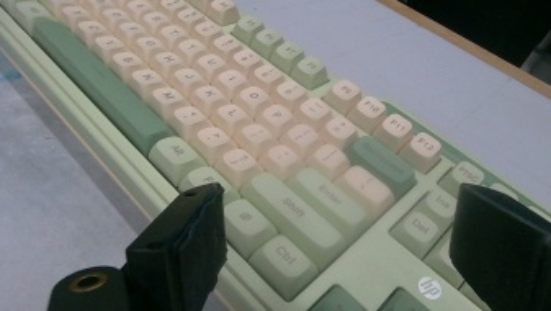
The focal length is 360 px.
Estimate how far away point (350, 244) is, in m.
0.154
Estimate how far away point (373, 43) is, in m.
0.354
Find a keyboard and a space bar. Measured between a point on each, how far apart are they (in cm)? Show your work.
Keyboard: at (198, 102), depth: about 18.7 cm
Space bar: at (118, 102), depth: about 17.2 cm
Gap across the image: about 3.5 cm
Depth gap = 18.7 - 17.2 = 1.5 cm
Straight-line distance = sqrt(gap across the image^2 + depth gap^2) = sqrt(3.5^2 + 1.5^2) = 3.8 cm
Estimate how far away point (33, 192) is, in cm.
16.2
